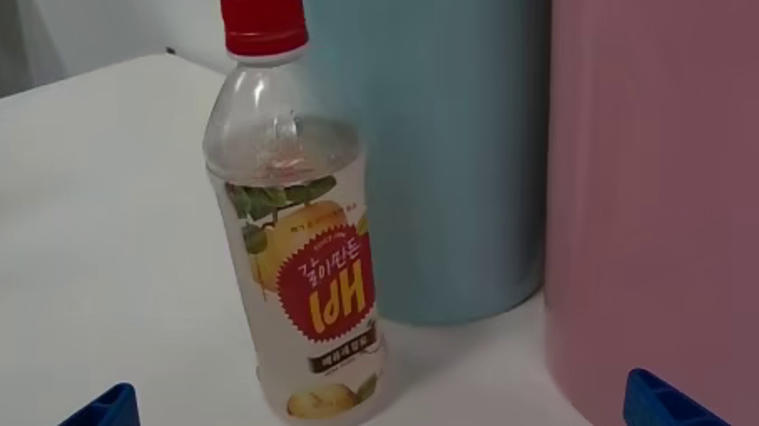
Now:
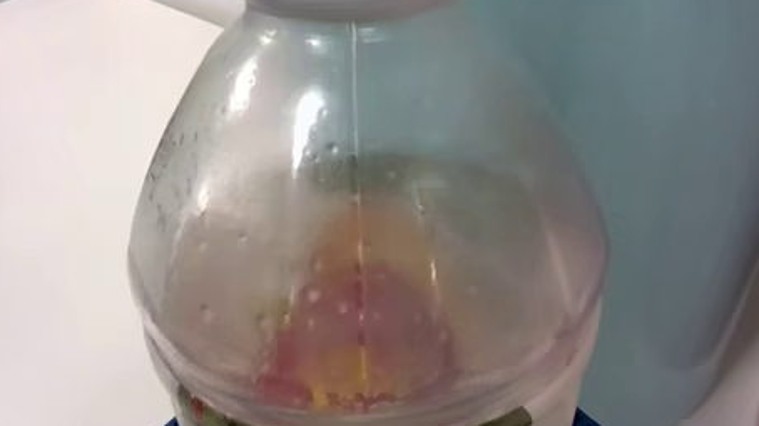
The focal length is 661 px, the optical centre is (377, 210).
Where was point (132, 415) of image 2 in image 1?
[189, 297]
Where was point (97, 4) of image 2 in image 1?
[175, 72]
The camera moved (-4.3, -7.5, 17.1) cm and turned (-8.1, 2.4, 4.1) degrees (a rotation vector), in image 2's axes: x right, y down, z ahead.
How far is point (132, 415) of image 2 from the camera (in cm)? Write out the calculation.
Same point in image 1: (189, 297)
Lens distortion: small
With the camera's turn undone = (189, 297) rotated by (8.1, -2.4, -4.1) degrees = (164, 218)
Parallax in y = 218 - 415 = -197 px
Pixels from centre = 218 - 210 = 8 px
Depth = (focal length * move down - pixels from centre * move ahead) / parallax = (661 * (-7.5) - 8 * 17.1) / (-197) = (-4957.5 - 136.8) / (-197) = -5094.3 / (-197) = 25.9 cm
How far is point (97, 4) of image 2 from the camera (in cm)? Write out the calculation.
Same point in image 1: (175, 72)
Lens distortion: small
With the camera's turn undone = (175, 72) rotated by (8.1, -2.4, -4.1) degrees = (122, -15)
Parallax in x = 122 - 97 = 25 px
Pixels from centre = 122 - 377 = -255 px
Depth = (focal length * move right - pixels from centre * move ahead) / parallax = (661 * (-4.3) - (-255) * 17.1) / 25 = (-2842.3 - (-4360.5)) / 25 = 1518.2 / 25 = 60.7 cm
